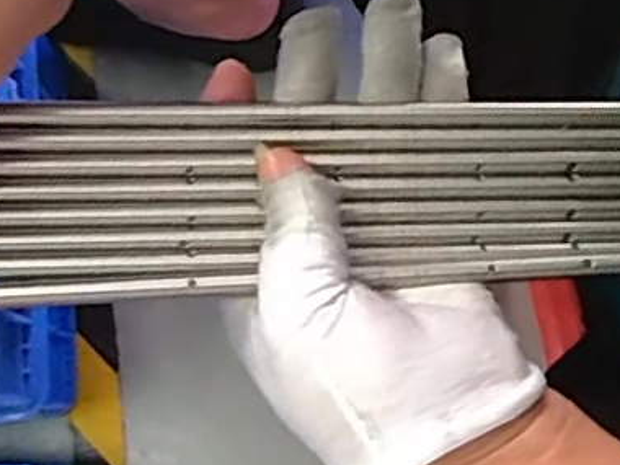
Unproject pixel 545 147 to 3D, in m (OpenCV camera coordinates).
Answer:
(0.079, -0.029, 0.315)

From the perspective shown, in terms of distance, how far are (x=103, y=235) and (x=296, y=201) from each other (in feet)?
0.205

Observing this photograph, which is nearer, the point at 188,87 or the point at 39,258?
the point at 39,258

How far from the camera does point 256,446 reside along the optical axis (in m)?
0.704

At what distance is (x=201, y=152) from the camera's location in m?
0.297

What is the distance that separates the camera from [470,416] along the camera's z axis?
0.857ft

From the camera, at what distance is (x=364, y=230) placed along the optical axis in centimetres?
30.4

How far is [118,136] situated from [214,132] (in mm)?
30

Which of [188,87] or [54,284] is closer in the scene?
[54,284]

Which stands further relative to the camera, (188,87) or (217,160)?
(188,87)

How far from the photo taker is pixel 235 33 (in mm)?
695

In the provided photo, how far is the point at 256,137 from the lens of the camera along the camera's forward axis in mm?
299

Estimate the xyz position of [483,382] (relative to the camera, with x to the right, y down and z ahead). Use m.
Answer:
(0.051, 0.044, 0.269)

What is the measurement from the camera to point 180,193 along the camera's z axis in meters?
0.295

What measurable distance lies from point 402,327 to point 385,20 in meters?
0.101

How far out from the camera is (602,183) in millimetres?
318

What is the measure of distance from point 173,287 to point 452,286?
8.8cm

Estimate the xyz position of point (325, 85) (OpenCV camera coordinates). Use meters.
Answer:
(0.005, -0.048, 0.304)

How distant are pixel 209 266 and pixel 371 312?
2.16 inches

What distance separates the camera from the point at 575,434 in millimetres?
277
